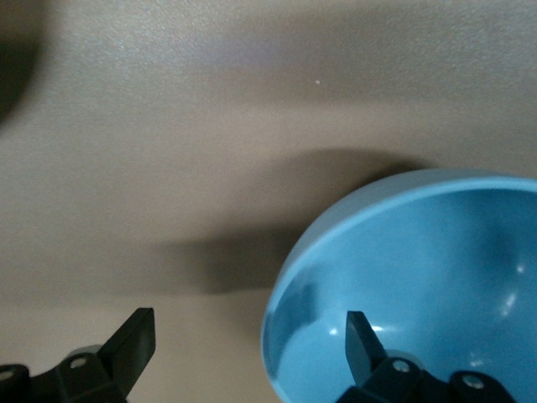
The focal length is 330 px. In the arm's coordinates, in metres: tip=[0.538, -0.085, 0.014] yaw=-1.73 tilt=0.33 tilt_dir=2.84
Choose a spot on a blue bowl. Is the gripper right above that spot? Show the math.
Blue bowl: pixel (419, 276)
Going straight down, the gripper lands at: (254, 297)
Offset right in the image ≈ 0.087 m
Offset up in the image ≈ 0.019 m
Image right, in the arm's axes = (cos(yaw), sin(yaw)) = (cos(-1.73), sin(-1.73)) = (-0.159, -0.987)
Image up, in the arm's axes = (-sin(yaw), cos(yaw)) = (0.987, -0.159)
Move = offset right × image right + offset up × image up = 0.087 × (-0.159, -0.987) + 0.019 × (0.987, -0.159) = (0.005, -0.089) m
Goal = tip + move = (0.538, -0.085) + (0.005, -0.089) = (0.543, -0.174) m
Length of the move = √(0.005² + (-0.089)²) = 0.089 m
Lined up (within 0.02 m)? 0.089 ≥ 0.02, so no
